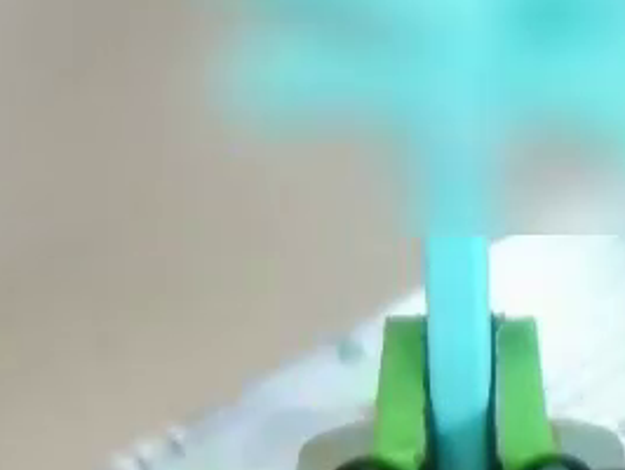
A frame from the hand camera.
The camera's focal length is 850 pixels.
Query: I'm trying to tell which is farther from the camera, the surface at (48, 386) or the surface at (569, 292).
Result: The farther one is the surface at (569, 292).
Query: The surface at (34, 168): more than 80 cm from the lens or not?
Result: no
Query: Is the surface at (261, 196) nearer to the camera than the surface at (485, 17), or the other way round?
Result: The surface at (485, 17), I think.
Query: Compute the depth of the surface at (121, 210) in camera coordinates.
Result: Depth: 43.4 cm.
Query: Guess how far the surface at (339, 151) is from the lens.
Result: Roughly 45.4 cm from the viewpoint.
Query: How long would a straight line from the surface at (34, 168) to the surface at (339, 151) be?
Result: About 16.0 cm, straight-line.
